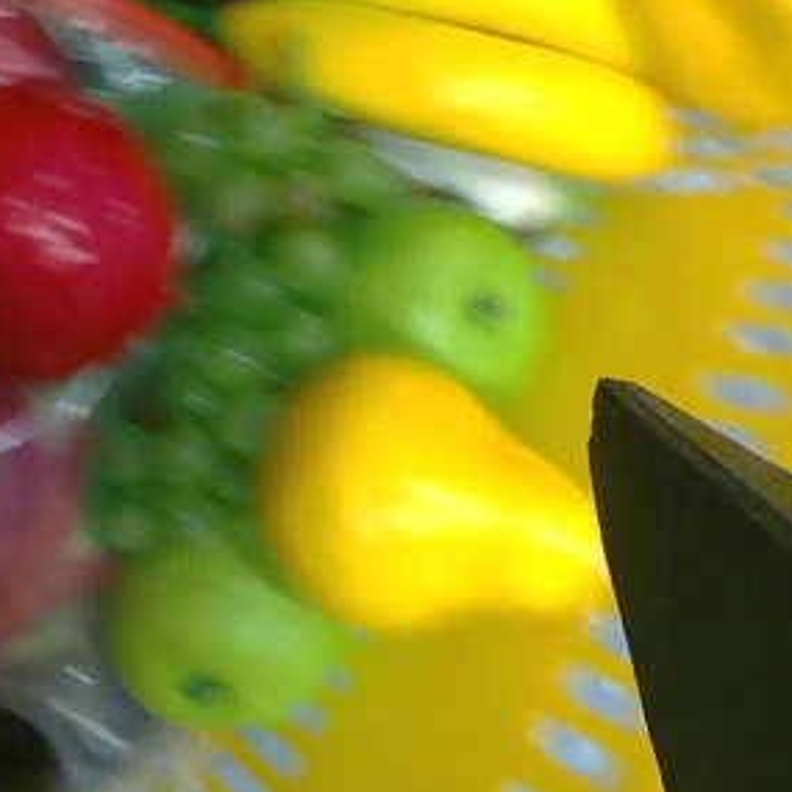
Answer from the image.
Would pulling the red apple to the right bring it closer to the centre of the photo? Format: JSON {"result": "yes"}
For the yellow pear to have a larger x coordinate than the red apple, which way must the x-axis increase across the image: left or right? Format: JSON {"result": "right"}
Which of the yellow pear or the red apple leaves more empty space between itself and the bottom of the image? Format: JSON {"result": "the red apple"}
